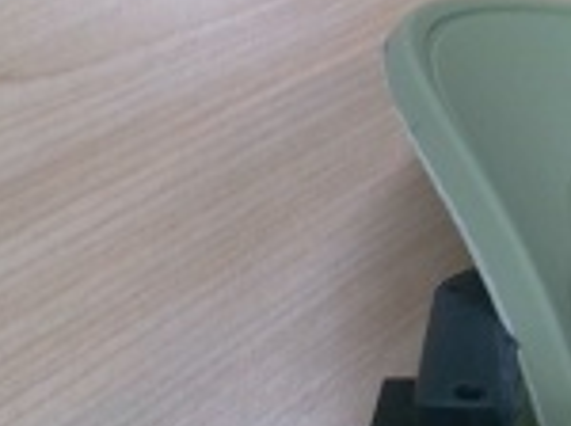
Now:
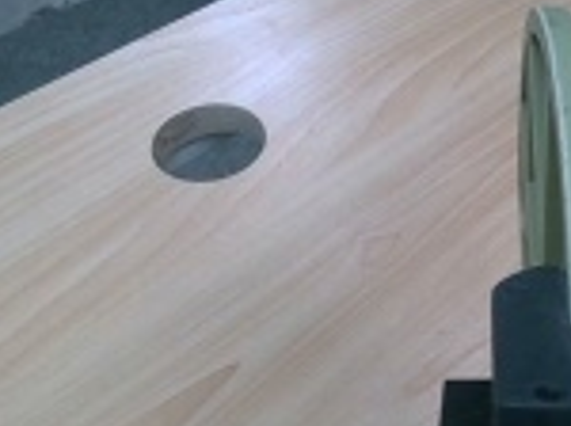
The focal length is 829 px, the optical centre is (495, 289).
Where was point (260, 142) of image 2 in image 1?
out of view
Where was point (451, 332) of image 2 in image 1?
out of view
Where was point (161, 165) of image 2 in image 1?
out of view
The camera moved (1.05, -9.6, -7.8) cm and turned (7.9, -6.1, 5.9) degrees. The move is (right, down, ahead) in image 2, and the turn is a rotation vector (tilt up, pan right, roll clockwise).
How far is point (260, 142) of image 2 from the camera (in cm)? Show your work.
Same point in image 1: out of view, so can't triangulate
Estimated depth: about 36.8 cm
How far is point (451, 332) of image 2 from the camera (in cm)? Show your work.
Same point in image 1: out of view, so can't triangulate
Estimated depth: about 31.2 cm
